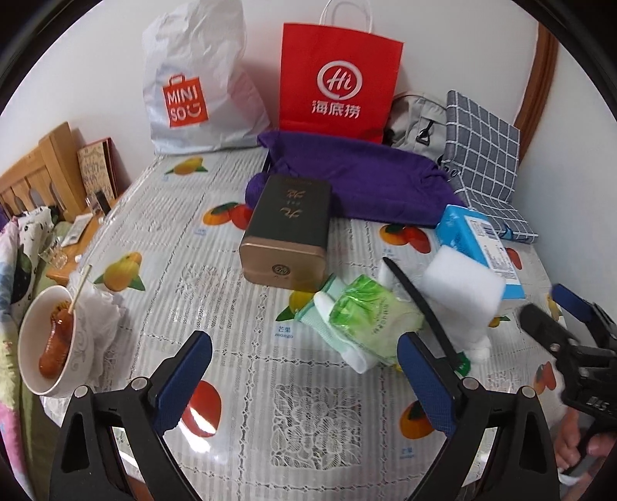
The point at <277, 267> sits 22.3 cm from the camera.
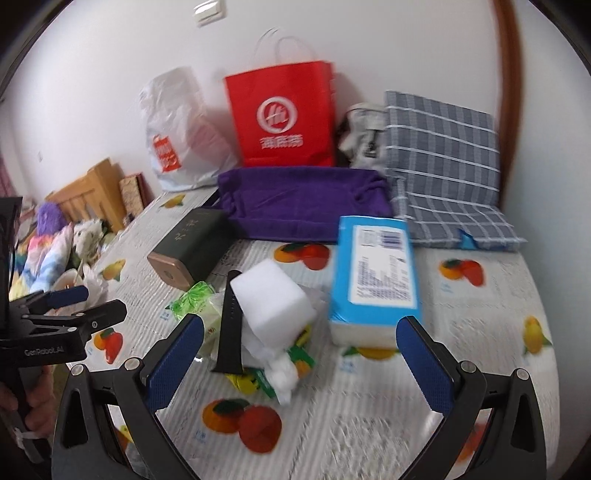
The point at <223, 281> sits 31.6 cm from the camera.
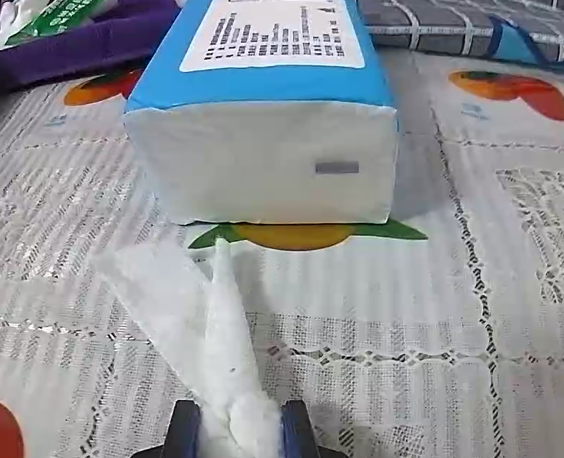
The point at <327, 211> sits 16.7 cm from the camera.
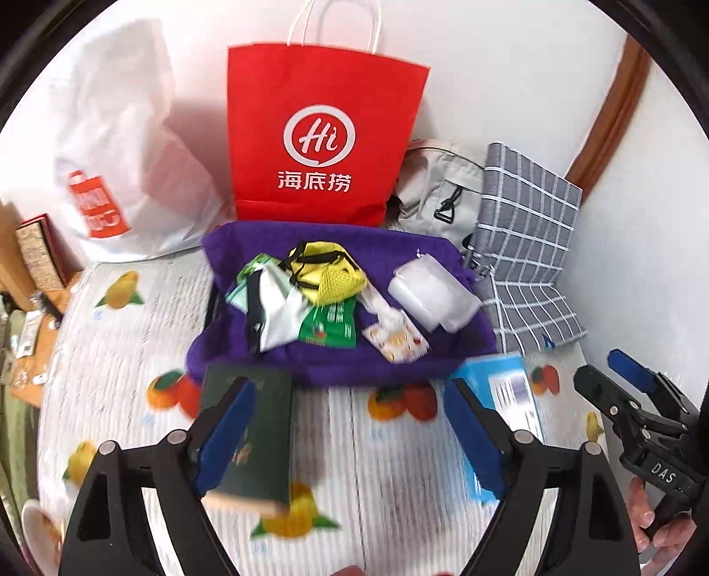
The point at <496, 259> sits 36.7 cm from the camera.
